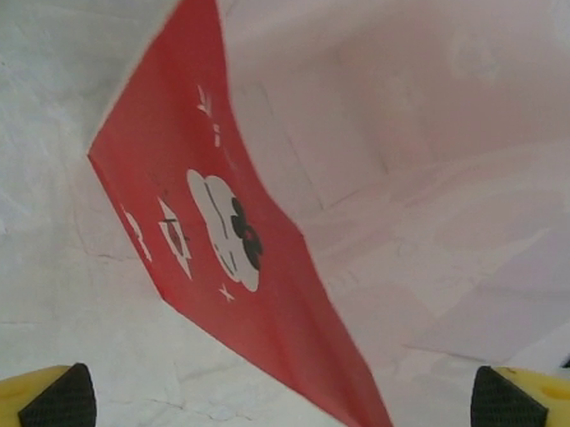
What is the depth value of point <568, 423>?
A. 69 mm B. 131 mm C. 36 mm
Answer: A
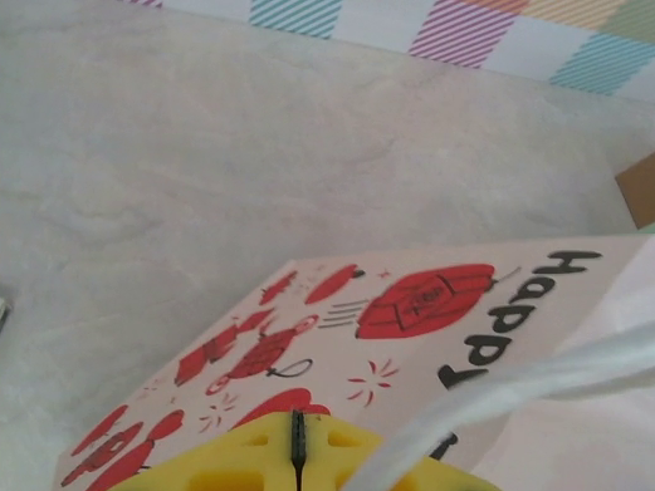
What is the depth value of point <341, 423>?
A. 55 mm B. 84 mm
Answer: B
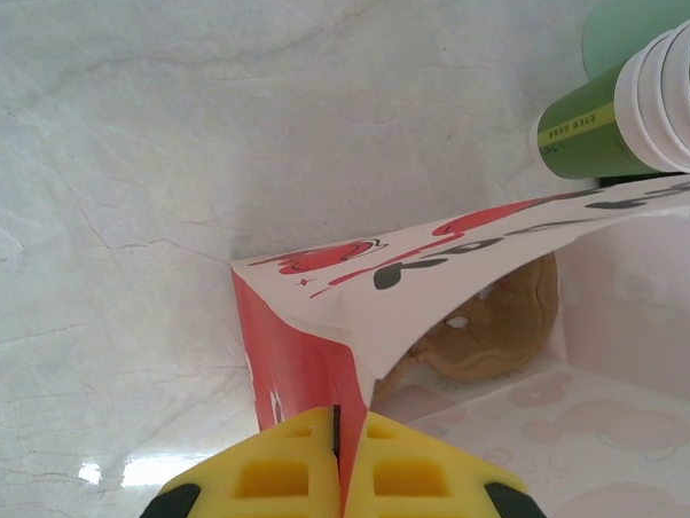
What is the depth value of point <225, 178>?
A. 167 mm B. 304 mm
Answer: B
